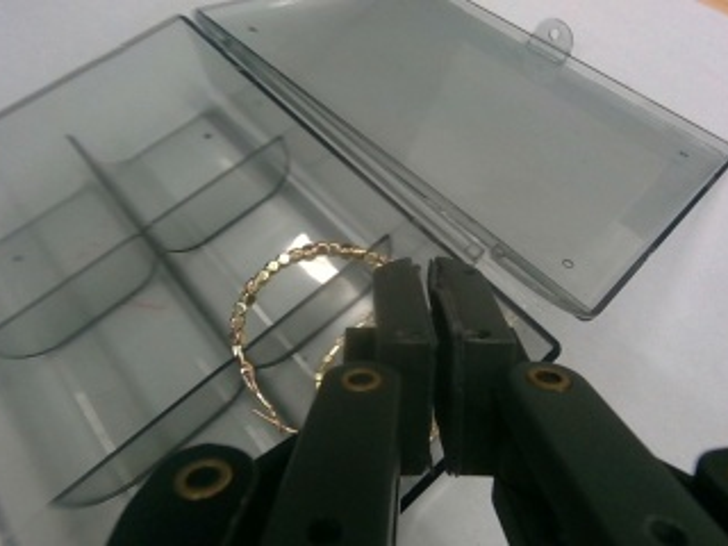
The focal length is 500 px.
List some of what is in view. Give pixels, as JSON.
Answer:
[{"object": "gold chain", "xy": [240, 319]}]

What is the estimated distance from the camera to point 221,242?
0.189 meters

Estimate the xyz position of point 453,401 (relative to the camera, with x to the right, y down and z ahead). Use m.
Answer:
(0.014, 0.020, 0.075)

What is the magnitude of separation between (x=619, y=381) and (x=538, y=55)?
149 millimetres

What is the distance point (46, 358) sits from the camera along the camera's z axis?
0.175 meters

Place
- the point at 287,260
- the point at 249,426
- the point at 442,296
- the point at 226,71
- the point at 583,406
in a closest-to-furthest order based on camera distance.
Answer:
1. the point at 583,406
2. the point at 442,296
3. the point at 249,426
4. the point at 287,260
5. the point at 226,71

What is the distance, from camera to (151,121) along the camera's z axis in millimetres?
211

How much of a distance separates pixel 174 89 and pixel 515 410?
19.9 cm

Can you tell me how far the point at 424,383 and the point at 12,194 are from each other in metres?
0.194

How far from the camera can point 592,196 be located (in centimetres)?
18.5

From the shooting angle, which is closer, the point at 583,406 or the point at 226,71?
the point at 583,406

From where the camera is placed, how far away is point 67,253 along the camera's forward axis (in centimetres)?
19.4

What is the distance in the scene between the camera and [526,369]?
0.072 metres

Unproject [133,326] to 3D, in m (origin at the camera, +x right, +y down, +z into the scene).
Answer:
(-0.081, 0.019, 0.177)

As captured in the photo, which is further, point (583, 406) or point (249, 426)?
point (249, 426)

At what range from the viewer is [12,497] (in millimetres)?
156

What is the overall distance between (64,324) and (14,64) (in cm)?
16.2

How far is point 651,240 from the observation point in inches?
6.88
